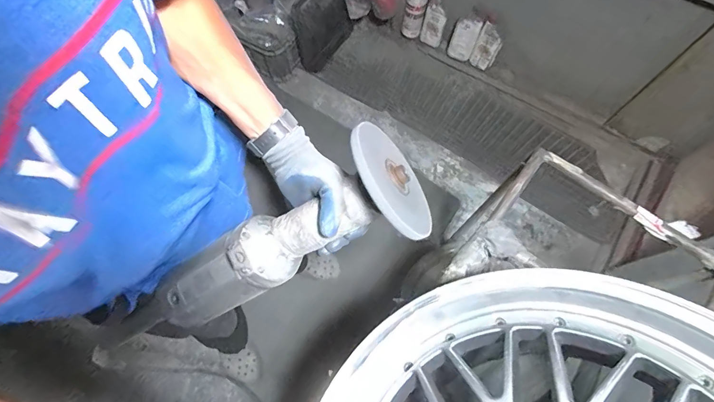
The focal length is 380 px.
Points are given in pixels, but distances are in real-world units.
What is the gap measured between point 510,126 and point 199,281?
1221 mm

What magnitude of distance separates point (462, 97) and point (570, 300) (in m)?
1.165

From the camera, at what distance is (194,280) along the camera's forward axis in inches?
19.49

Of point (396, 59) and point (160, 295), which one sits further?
point (396, 59)

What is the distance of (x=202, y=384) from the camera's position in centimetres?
112.1

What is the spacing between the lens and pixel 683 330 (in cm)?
37.6

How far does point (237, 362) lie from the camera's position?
1104mm

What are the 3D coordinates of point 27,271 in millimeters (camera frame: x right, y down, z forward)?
(-201, 43, 229)

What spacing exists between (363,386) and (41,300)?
1.175 ft

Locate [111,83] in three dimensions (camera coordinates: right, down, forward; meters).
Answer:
(-0.149, -0.071, 0.228)

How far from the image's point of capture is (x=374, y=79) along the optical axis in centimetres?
150.6

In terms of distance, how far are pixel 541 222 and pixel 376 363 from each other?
3.396ft

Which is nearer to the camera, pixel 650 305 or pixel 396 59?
pixel 650 305

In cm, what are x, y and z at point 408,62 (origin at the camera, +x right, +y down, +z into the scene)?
(20.7, -55.9, 152.9)

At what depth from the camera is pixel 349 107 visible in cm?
149.0

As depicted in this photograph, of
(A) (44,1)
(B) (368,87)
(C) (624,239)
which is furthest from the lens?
(B) (368,87)

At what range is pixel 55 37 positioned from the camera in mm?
187

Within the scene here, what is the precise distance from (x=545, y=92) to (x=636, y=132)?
33.7 cm

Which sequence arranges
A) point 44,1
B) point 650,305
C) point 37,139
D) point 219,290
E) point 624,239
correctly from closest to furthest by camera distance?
point 44,1
point 37,139
point 650,305
point 219,290
point 624,239

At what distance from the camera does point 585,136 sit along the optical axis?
4.730ft

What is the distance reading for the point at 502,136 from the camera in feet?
4.521

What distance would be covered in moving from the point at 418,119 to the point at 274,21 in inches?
25.82
